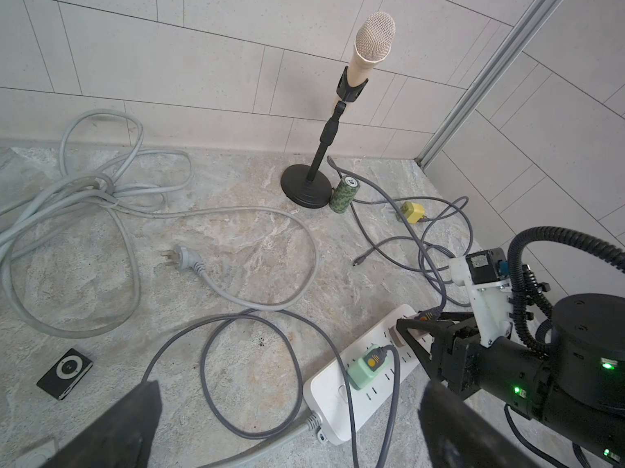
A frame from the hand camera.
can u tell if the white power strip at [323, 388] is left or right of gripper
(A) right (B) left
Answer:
A
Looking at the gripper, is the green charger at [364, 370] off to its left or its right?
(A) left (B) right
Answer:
B
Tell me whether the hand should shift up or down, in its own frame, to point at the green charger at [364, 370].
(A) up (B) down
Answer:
B
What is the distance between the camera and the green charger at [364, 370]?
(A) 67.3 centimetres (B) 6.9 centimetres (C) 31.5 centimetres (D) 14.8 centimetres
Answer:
C
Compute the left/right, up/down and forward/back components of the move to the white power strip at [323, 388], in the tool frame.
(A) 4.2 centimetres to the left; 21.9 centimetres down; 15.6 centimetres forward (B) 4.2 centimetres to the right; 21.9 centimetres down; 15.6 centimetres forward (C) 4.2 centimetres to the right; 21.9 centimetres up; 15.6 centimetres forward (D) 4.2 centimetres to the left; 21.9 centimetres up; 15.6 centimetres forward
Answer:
B
